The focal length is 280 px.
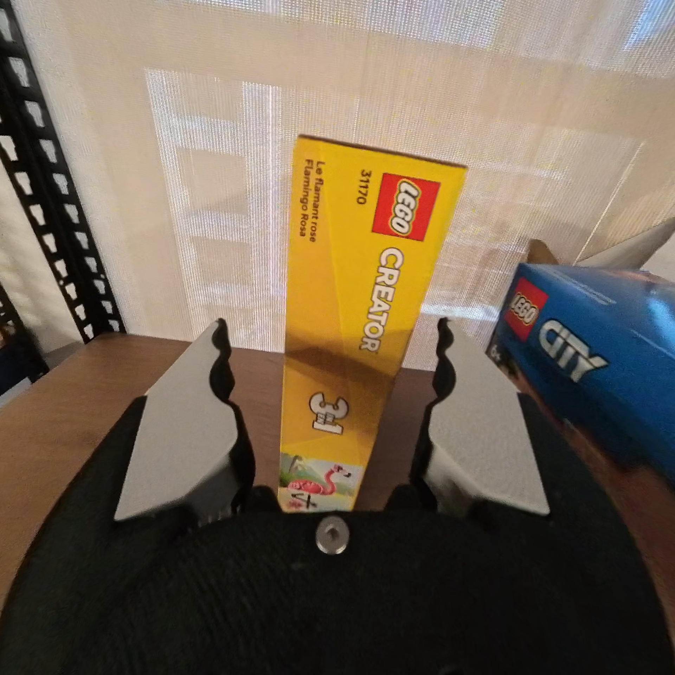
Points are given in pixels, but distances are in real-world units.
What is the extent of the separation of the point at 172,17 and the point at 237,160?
0.359 ft

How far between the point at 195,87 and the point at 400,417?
40.0 centimetres

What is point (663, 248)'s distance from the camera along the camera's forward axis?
0.865 ft

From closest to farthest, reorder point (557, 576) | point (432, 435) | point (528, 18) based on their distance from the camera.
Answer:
point (557, 576), point (432, 435), point (528, 18)

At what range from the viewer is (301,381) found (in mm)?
154

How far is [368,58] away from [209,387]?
0.318 m

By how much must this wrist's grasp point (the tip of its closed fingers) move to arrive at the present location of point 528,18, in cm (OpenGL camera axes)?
(16.3, 25.6, -8.6)

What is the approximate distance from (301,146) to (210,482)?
0.104m

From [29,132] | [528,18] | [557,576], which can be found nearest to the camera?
[557,576]

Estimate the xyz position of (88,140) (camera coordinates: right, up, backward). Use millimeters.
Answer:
(-254, 201, -289)

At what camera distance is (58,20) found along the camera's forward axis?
0.243 meters

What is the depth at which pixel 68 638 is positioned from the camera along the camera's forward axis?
1.66 inches

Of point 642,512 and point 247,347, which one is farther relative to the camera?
point 247,347

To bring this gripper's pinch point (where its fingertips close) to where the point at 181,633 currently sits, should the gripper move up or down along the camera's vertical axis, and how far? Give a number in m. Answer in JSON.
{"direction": "down", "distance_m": 0.055}

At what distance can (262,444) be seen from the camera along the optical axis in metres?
0.291

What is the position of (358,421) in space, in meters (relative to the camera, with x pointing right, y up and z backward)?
(0.012, -0.049, -0.165)

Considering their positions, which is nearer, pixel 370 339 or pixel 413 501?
pixel 413 501

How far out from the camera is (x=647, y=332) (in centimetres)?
10.1

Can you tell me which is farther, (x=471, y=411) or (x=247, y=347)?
(x=247, y=347)

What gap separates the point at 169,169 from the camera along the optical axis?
0.301 metres

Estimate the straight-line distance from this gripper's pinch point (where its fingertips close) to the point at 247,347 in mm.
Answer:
301

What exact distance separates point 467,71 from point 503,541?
0.358 meters

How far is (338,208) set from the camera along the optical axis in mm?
106

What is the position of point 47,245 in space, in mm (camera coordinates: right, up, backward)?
(-334, 106, -326)

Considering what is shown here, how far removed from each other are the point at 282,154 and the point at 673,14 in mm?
354

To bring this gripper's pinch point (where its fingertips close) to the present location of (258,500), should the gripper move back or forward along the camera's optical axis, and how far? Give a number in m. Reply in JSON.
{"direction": "back", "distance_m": 0.095}

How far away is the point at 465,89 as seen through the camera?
26.4cm
